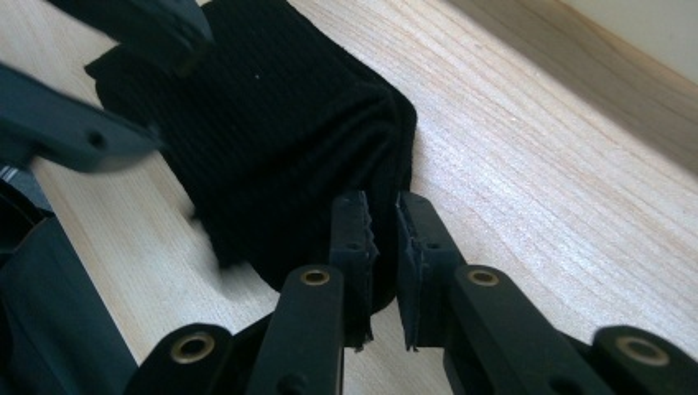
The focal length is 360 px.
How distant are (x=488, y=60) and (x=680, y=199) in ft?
0.252

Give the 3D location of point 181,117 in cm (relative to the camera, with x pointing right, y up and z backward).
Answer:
(-7.3, 3.5, -15.6)

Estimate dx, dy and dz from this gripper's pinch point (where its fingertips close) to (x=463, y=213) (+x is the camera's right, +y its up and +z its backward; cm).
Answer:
(3.2, 0.1, -1.4)

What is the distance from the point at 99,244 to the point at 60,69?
110mm

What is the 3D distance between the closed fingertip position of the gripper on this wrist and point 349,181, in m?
0.018

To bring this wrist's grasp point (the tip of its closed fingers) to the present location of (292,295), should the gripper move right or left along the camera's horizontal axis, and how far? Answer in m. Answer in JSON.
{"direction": "left", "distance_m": 0.018}

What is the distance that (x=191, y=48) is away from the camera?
0.090 m

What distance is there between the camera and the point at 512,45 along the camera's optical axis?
0.133m

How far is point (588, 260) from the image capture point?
4.46 inches

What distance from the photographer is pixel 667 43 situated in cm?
10.6

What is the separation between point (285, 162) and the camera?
5.26 inches

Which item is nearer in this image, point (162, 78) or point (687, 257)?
point (687, 257)

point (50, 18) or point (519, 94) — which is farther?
point (50, 18)

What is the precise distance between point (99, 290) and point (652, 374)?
193 millimetres

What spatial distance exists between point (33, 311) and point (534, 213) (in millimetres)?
304

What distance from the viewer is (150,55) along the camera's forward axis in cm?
9.4

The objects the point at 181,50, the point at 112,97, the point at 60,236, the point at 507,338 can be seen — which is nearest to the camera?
the point at 507,338

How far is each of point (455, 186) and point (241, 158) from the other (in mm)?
82

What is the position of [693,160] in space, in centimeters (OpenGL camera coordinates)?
(10.8, 1.1, -11.1)

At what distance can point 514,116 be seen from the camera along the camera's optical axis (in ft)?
0.420

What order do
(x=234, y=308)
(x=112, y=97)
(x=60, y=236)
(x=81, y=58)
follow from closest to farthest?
(x=234, y=308) < (x=112, y=97) < (x=81, y=58) < (x=60, y=236)

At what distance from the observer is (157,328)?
0.150 m

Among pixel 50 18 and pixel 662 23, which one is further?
pixel 50 18

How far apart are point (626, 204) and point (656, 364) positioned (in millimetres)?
82

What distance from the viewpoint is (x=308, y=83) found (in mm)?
142

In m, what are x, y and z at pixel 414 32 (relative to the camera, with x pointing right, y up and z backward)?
(0.027, 0.067, -0.145)

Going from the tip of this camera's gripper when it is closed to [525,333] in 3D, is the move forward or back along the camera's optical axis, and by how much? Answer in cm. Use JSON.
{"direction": "back", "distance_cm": 6.1}
